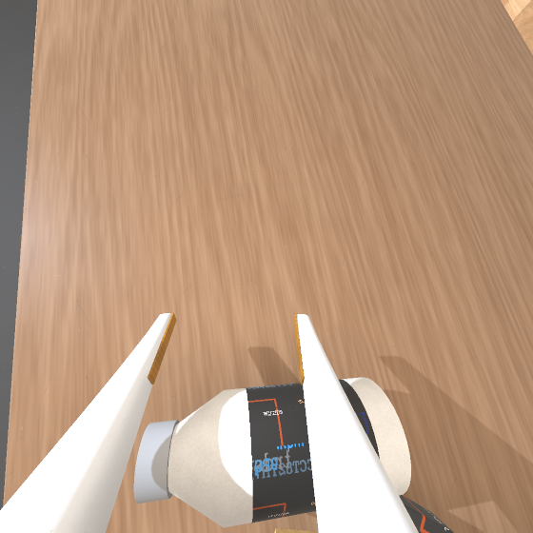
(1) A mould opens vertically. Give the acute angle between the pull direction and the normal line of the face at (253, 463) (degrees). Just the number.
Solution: 10
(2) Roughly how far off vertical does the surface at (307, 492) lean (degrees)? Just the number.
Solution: 70
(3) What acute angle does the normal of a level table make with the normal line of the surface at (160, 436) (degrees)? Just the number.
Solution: 55
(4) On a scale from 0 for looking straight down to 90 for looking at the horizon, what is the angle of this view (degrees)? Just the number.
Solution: 17
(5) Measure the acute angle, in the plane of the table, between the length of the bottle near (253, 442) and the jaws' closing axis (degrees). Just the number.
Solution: 3
